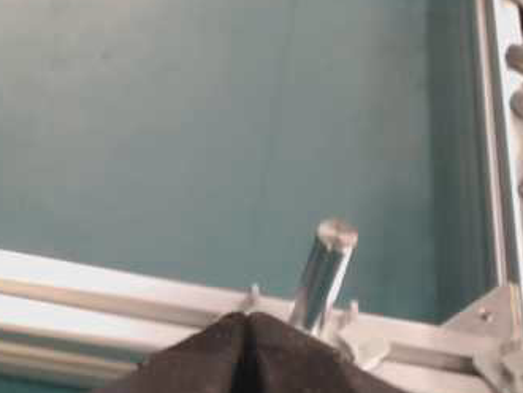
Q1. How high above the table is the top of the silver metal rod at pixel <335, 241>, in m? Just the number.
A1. 0.080

